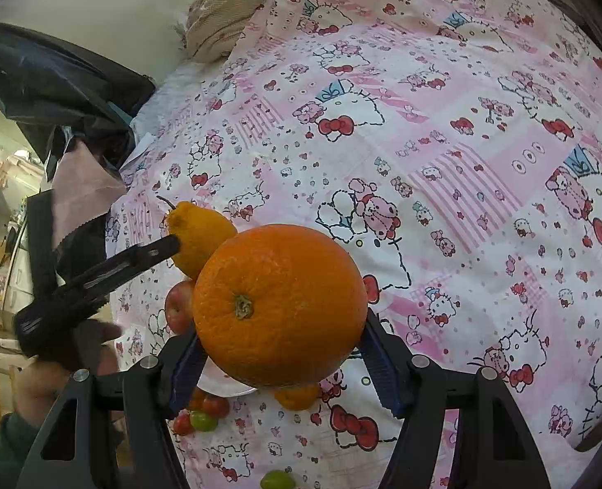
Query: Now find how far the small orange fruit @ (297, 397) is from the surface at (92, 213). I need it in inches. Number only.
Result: 23.6
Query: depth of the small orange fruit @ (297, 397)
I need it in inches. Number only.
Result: 8.1
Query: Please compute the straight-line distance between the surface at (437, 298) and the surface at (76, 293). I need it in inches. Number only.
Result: 11.1
